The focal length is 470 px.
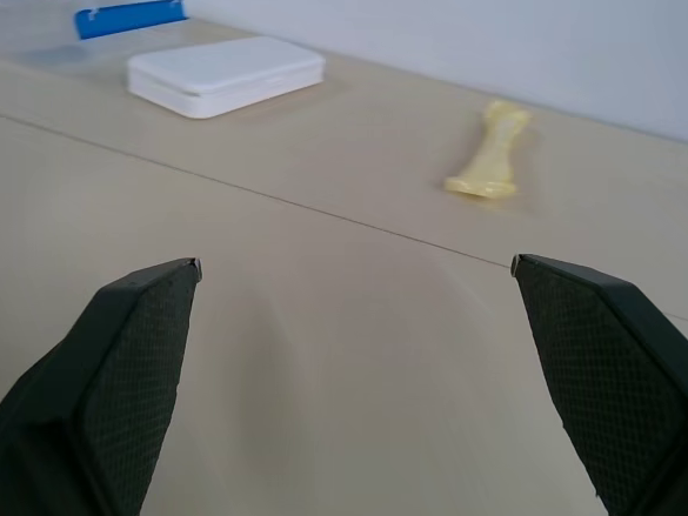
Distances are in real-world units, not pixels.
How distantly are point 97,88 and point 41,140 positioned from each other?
9.9 cm

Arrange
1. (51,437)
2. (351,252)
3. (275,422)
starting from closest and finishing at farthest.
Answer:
(51,437) < (275,422) < (351,252)

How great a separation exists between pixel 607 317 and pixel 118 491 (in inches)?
2.96

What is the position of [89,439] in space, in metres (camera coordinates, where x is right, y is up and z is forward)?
(-0.032, -0.023, 0.056)

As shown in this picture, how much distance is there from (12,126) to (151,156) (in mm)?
99

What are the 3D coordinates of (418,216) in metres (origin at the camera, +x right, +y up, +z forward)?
(0.047, 0.026, 0.292)

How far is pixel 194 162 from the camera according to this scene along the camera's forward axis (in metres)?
0.304

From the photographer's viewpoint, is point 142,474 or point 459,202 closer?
point 142,474

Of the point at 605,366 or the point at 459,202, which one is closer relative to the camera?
the point at 605,366

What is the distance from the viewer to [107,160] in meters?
0.289

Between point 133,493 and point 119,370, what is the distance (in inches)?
0.80

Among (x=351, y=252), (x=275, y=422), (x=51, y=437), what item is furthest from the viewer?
(x=351, y=252)

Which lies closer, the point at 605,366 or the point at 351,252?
the point at 605,366

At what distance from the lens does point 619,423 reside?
0.068 metres

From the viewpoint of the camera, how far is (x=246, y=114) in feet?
1.257

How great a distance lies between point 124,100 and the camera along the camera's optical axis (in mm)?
363

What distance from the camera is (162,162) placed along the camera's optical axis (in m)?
0.297

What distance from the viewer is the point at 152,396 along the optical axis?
0.244 feet

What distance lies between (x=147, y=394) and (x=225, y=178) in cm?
23.6

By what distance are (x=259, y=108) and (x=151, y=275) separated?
34.5 cm

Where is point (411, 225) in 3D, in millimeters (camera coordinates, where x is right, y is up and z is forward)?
(41, 20, 284)

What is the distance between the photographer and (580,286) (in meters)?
0.076

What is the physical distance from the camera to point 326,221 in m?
0.272
